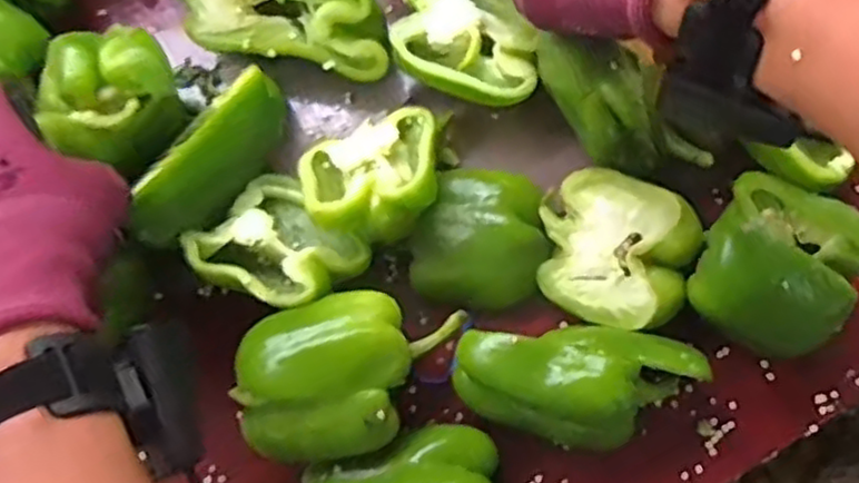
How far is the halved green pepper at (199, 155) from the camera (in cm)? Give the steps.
Edge pixels: (280, 88), (137, 239)
True span ≈ 12.3 cm
Span in pixels = √((280 - 137)² + (239 - 88)²) = 208 px
Focal length ≈ 770 px
Distance from the camera = focal length × true span / span in pixels = 770 × 12.3 / 208 = 45.5 cm
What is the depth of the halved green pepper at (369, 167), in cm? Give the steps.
Edge pixels: (297, 173), (438, 173)
True span ≈ 8.4 cm
Span in pixels = 438 - 297 = 141 px
Distance from the camera = focal length × true span / span in pixels = 770 × 8.4 / 141 = 45.9 cm
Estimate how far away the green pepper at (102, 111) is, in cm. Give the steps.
Edge pixels: (33, 113), (188, 113)
True span ≈ 9.1 cm
Span in pixels = 188 - 33 = 155 px
Distance from the camera = focal length × true span / span in pixels = 770 × 9.1 / 155 = 45.2 cm
